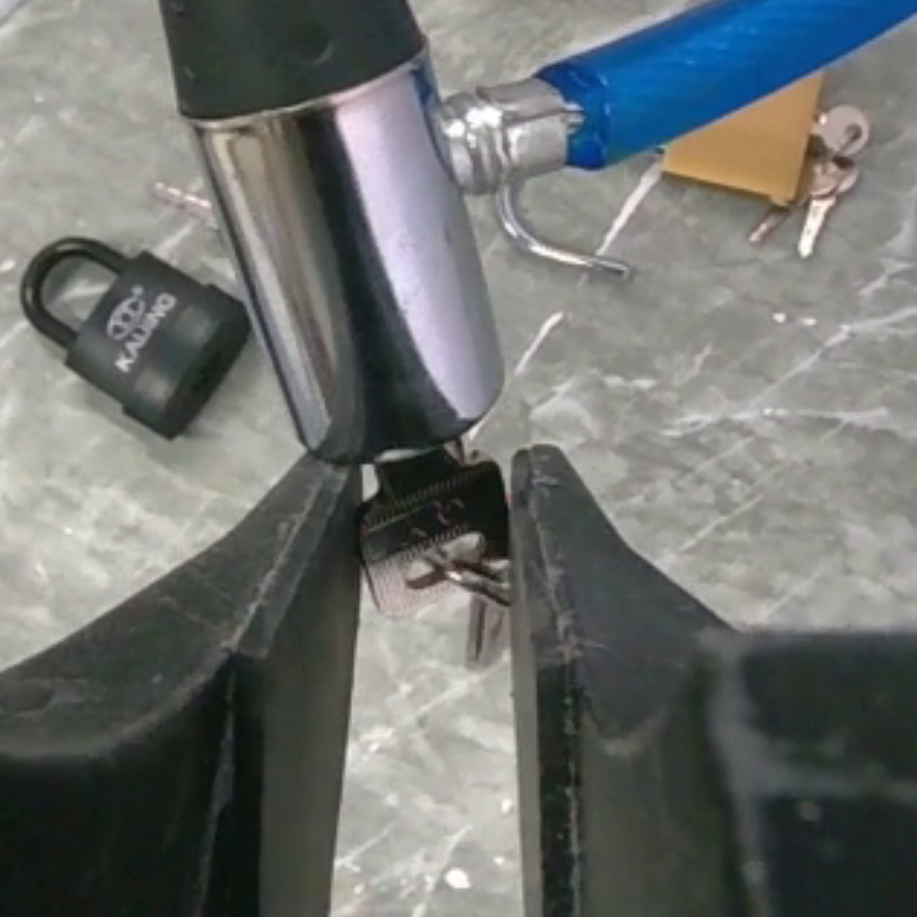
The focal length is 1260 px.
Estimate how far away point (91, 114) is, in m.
0.515
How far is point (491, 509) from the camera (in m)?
0.139
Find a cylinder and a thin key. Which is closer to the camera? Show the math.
Cylinder: at (343, 207), depth: about 11.8 cm
Thin key: at (840, 172), depth: about 47.7 cm
Compare the depths: 11.8 < 47.7
Answer: cylinder
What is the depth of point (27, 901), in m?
0.051
